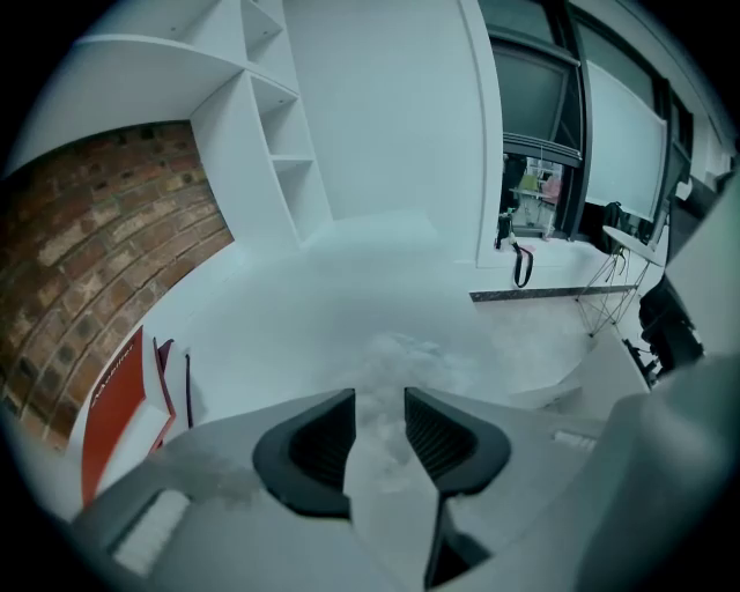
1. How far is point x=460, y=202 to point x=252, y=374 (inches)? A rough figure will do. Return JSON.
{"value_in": 42}
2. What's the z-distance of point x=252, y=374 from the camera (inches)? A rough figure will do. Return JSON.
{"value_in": 7}
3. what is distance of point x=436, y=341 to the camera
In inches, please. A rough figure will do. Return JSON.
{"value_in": 7}
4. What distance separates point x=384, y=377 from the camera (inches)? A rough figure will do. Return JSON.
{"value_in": 6}
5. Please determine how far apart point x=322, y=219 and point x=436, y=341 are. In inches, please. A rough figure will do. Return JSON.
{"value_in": 26}
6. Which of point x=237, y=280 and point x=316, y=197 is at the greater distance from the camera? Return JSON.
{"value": "point x=316, y=197"}
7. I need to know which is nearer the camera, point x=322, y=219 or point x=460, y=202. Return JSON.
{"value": "point x=322, y=219"}
